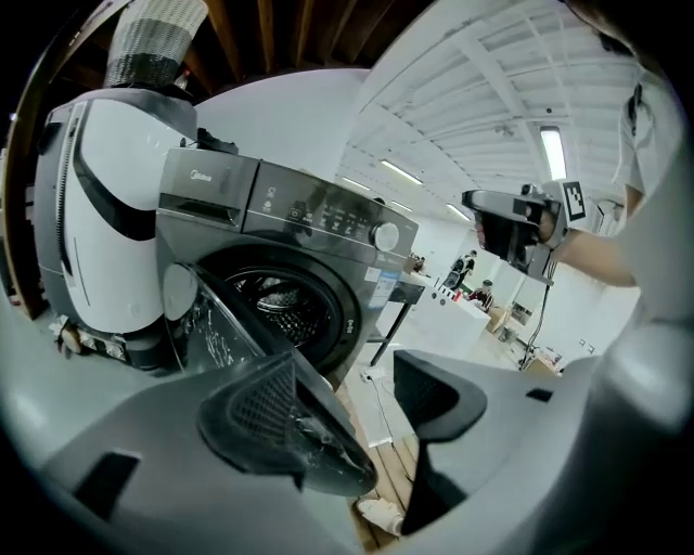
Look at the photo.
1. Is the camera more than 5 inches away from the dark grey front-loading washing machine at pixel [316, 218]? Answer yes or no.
yes
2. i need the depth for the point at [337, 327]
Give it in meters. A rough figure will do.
0.45 meters
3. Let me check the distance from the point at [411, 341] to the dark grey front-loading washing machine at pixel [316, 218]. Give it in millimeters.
2261 millimeters
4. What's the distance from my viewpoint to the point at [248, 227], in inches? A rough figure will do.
11 inches
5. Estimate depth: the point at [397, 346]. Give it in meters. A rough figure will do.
1.83 meters
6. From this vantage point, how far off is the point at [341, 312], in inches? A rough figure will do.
17 inches
